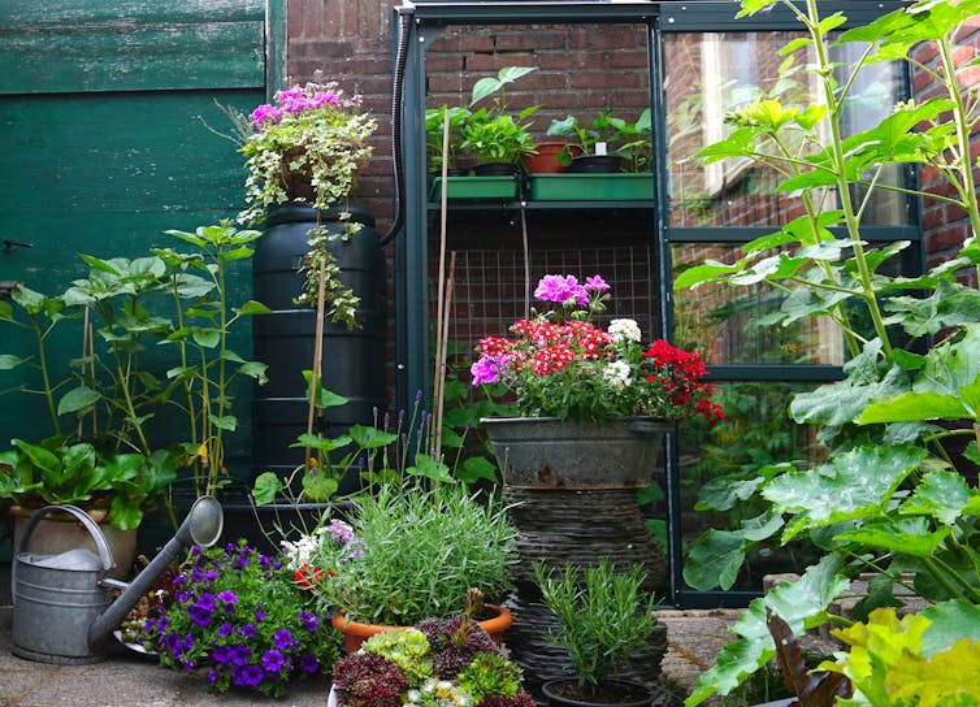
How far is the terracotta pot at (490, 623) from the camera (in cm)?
207.0
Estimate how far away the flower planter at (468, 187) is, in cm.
344.1
